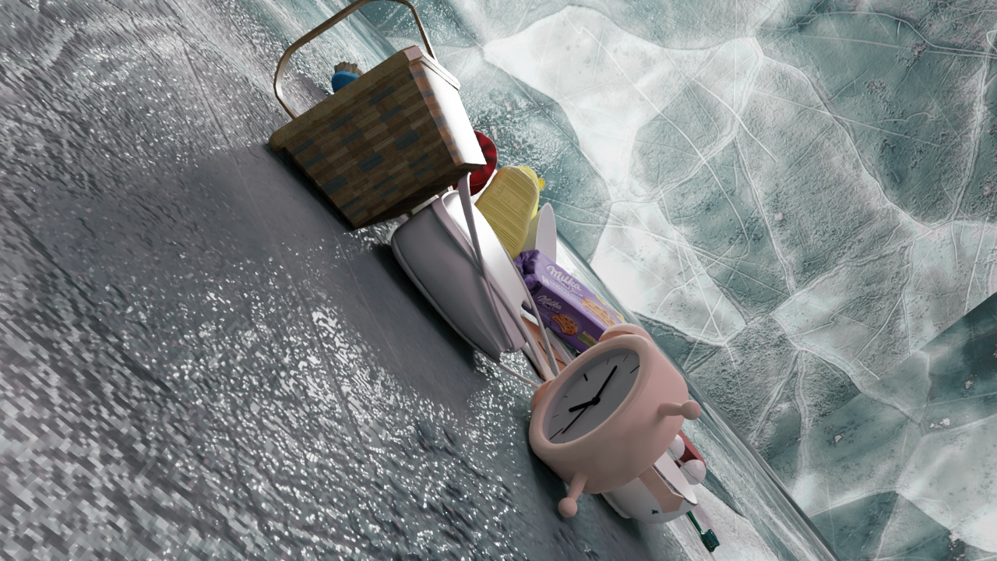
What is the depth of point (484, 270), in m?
0.65
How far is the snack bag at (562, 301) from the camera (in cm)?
101.7
